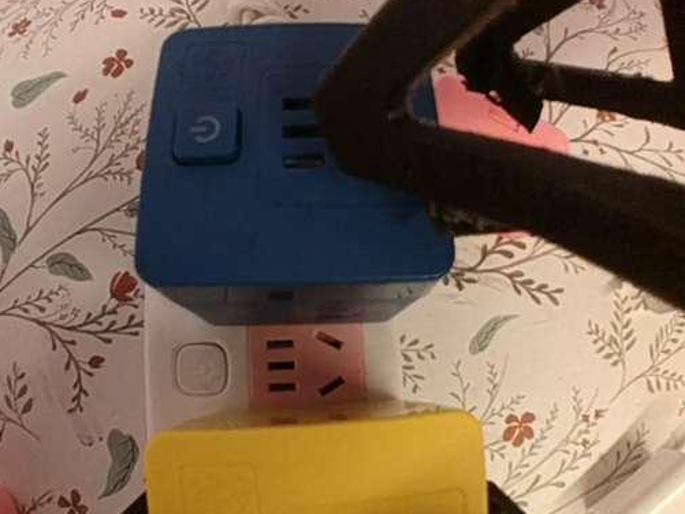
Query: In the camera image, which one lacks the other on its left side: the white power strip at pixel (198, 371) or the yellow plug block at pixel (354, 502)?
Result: the white power strip
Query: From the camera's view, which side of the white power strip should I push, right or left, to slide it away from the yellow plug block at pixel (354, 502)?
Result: right
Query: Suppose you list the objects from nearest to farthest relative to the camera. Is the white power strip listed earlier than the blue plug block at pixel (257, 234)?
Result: no
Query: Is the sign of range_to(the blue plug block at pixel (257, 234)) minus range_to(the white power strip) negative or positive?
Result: negative
